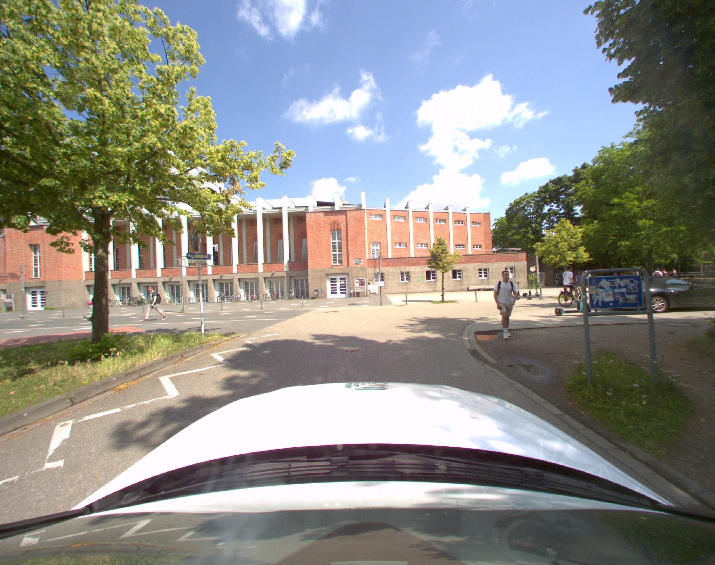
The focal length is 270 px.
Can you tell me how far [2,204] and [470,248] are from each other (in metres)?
39.8

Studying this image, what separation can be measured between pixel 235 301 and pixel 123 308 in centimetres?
1041

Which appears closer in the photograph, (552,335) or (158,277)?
(552,335)

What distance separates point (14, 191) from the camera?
4522 mm

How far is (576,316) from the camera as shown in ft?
30.6

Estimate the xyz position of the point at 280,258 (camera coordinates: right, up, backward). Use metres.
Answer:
(-9.99, 2.75, -32.73)

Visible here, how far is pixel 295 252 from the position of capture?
107 ft

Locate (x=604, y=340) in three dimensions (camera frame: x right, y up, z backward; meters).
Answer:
(5.38, -1.30, -5.96)

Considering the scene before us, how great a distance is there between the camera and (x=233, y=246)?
3010 centimetres

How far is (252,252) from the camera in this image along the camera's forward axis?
3265 cm

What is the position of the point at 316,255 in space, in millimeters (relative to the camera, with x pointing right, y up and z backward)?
(-4739, 2604, -27788)

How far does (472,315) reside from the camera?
1076 cm

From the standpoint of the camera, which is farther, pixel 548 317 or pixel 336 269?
pixel 336 269

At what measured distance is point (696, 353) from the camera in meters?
4.66

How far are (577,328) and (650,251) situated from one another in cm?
3008

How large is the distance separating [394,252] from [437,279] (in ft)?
20.6

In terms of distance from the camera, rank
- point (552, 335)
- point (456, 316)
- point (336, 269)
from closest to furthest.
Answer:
point (552, 335)
point (456, 316)
point (336, 269)

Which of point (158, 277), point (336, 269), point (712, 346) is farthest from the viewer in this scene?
point (158, 277)

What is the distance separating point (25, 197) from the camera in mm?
5107

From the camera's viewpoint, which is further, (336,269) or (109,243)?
(336,269)

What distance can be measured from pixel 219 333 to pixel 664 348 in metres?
10.0

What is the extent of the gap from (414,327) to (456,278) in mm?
26800

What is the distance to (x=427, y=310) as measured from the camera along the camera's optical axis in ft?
45.0
